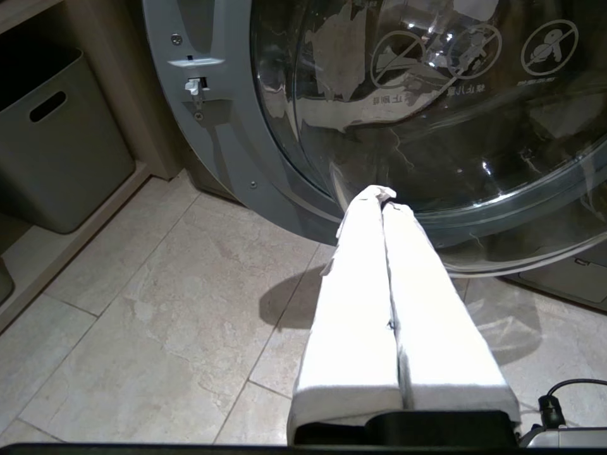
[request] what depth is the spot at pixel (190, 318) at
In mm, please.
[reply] roughly 876 millimetres
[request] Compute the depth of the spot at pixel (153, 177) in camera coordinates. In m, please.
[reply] roughly 1.157 metres
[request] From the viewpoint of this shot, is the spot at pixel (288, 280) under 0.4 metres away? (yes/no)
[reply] no
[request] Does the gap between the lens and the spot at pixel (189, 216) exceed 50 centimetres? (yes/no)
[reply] yes
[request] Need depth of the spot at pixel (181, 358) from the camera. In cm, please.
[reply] roughly 82.4 centimetres
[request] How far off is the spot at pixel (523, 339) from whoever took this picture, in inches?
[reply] roughly 30.9 inches
